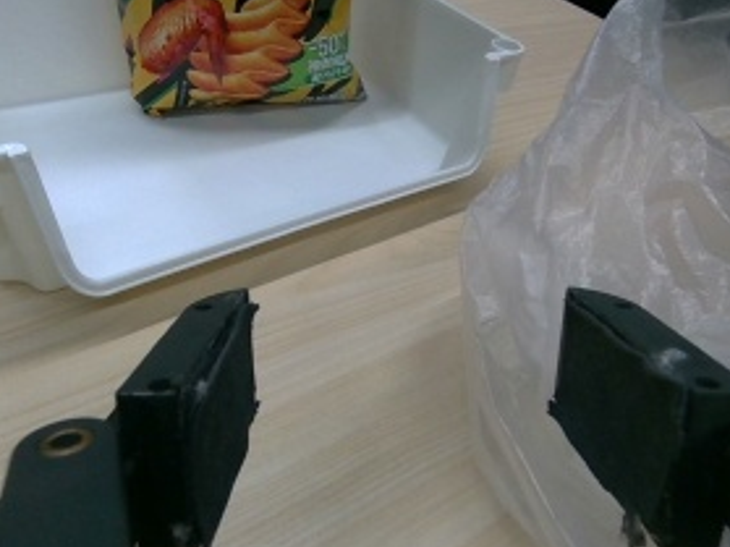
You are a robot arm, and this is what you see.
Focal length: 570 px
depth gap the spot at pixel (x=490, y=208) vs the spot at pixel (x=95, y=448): 12.6 cm
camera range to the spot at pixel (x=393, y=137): 38.6 cm
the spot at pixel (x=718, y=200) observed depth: 16.1 cm
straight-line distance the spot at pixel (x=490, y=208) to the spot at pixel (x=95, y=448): 15.2 cm
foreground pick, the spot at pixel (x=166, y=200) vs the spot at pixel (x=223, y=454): The spot at pixel (x=223, y=454)
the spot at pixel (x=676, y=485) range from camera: 7.0 cm
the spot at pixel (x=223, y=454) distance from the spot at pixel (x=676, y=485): 6.2 cm
